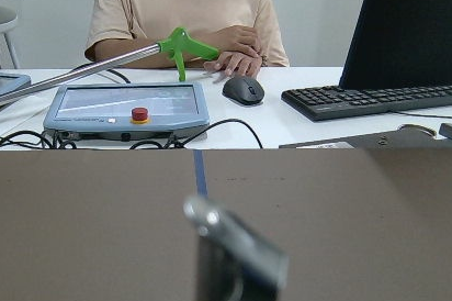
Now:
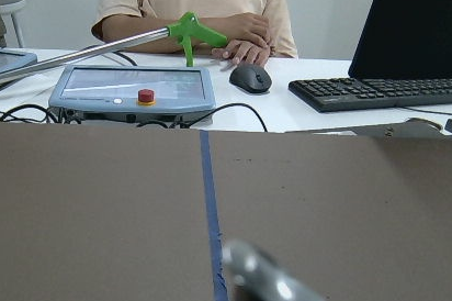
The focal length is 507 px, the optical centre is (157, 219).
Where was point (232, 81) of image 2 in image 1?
[224, 94]
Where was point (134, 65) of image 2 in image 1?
[127, 82]
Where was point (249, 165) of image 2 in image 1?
[244, 184]
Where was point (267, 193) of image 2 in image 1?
[262, 213]
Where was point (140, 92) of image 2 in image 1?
[134, 111]
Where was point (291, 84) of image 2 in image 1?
[284, 93]
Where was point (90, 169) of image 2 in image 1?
[85, 196]
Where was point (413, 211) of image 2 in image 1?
[408, 225]
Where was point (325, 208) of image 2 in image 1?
[320, 226]
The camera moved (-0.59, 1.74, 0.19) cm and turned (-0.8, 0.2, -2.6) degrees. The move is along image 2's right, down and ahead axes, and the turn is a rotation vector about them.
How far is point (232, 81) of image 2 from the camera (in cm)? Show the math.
Match in image 1: (224, 94)
Lens distortion: small
With the camera's turn undone = (224, 94) rotated by (0.8, -0.2, 2.6) degrees = (228, 90)
Parallax in y = 90 − 81 = 9 px, too small to triangulate
Estimated depth ≈ 107.4 cm
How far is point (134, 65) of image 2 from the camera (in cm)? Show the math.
Match in image 1: (127, 82)
Lens distortion: small
With the camera's turn undone = (127, 82) rotated by (0.8, -0.2, 2.6) degrees = (132, 73)
Parallax in y = 73 − 65 = 8 px, too small to triangulate
Estimated depth ≈ 110.1 cm
